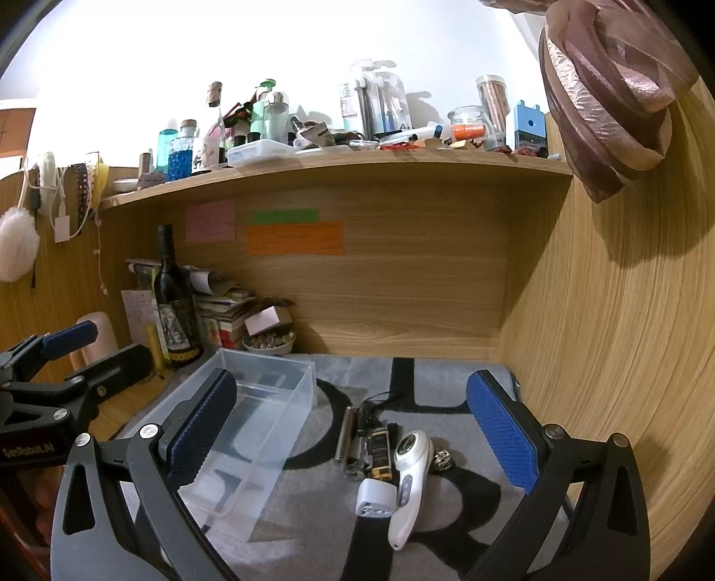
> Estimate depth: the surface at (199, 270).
46.2 cm
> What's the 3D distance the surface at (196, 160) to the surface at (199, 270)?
21.2 cm
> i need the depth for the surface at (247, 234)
54.5 cm
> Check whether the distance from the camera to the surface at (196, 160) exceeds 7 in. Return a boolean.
true
